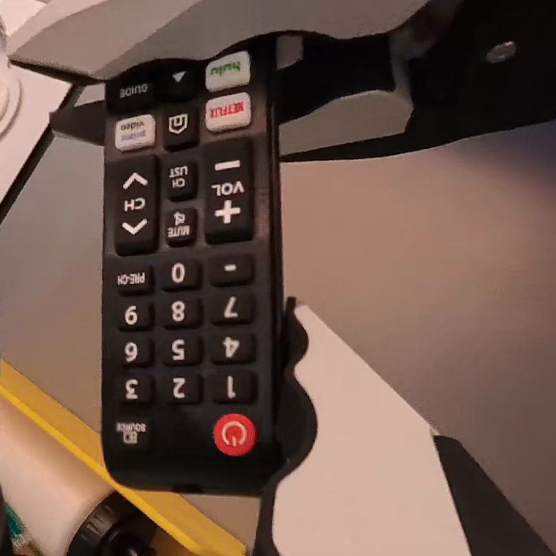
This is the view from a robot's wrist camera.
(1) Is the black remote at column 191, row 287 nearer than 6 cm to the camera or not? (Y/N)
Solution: N
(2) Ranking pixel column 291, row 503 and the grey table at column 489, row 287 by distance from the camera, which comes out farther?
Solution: The grey table at column 489, row 287
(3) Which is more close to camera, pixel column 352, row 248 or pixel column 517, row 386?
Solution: Pixel column 517, row 386
